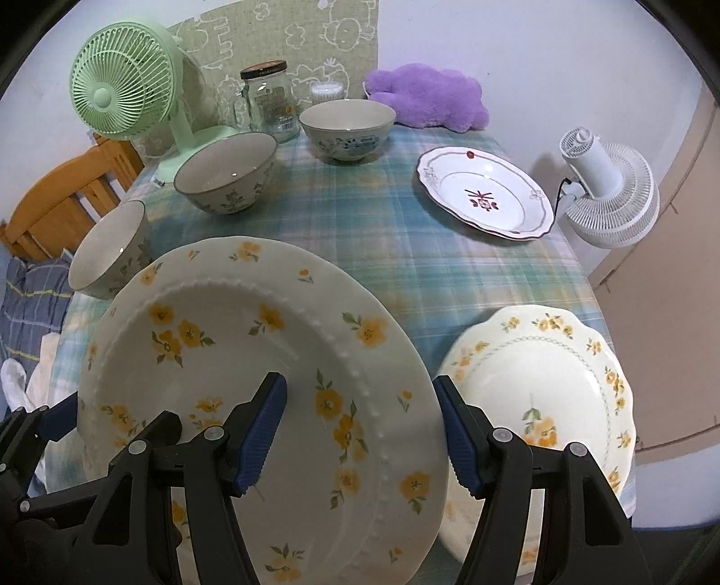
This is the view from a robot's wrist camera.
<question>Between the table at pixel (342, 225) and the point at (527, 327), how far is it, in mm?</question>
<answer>Roughly 203 millimeters.</answer>
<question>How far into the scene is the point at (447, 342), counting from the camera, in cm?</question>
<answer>Estimated at 21.7 centimeters.</answer>
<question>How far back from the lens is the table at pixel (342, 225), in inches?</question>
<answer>Maybe 11.1 inches.</answer>
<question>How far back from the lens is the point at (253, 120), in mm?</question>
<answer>Around 334 millimeters.</answer>
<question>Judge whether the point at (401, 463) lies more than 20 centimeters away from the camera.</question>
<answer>no</answer>
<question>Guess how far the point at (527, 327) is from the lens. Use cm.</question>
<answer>About 19.4 centimeters from the camera.</answer>
